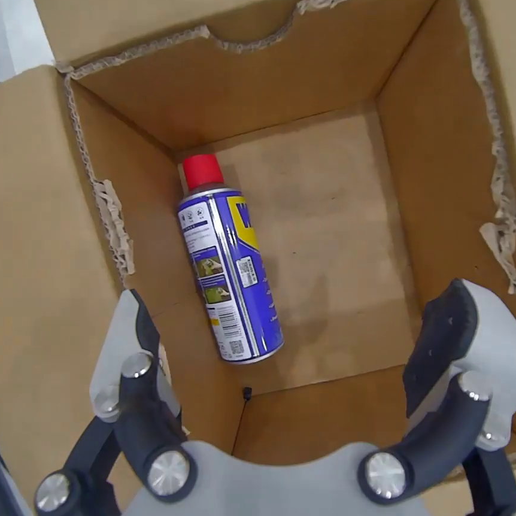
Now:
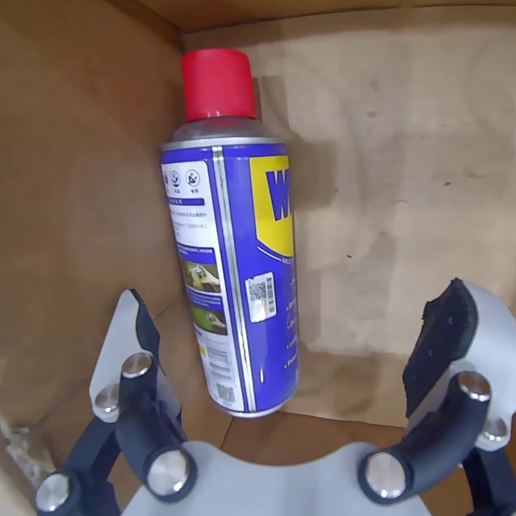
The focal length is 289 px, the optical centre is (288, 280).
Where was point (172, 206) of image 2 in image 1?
[187, 232]
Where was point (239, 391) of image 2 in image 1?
[246, 342]
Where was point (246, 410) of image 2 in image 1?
[252, 356]
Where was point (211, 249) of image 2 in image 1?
[214, 247]
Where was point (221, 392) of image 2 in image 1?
[233, 348]
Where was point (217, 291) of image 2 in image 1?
[221, 271]
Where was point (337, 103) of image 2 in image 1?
[264, 172]
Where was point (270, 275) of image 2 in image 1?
[249, 257]
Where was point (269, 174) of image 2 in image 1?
[237, 204]
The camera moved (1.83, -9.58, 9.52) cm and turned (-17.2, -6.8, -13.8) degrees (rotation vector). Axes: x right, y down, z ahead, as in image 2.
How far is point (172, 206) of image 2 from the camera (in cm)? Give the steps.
Same point in image 1: (187, 232)
Lens distortion: small
Without the rotation = (187, 232) rotated by (17.2, 6.8, 13.8) degrees = (241, 118)
Shift in y = 118 - 206 = -88 px
Pixels from centre = 118 - 280 = -162 px
Depth = (focal length * move down - pixels from centre * move ahead) / shift = (289 * (-9.58) - (-162) * 9.52) / (-88) = (-2768.62 - (-1542.24)) / (-88) = -1226.38 / (-88) = 13.9 cm
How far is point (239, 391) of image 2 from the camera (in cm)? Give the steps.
Same point in image 1: (246, 342)
Lens distortion: small
Without the rotation = (246, 342) rotated by (17.2, 6.8, 13.8) degrees = (278, 247)
Shift in y = 247 - 391 = -144 px
Pixels from centre = 247 - 280 = -33 px
Depth = (focal length * move down - pixels from centre * move ahead) / shift = (289 * (-9.58) - (-33) * 9.52) / (-144) = (-2768.62 - (-314.16)) / (-144) = -2454.46 / (-144) = 17.0 cm
